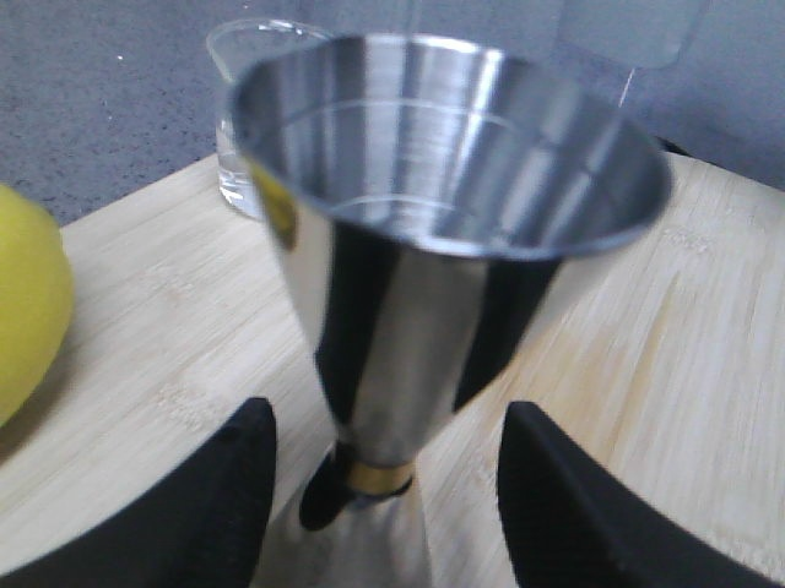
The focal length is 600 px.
How far does the jigger sit to either side of the jaws?
Right 0.3 inches.
Camera view: the lemon left or right of the gripper?
A: left B: right
A
At what distance from the camera does the lemon appear?
A: 7.7 inches B: 5.4 inches
B
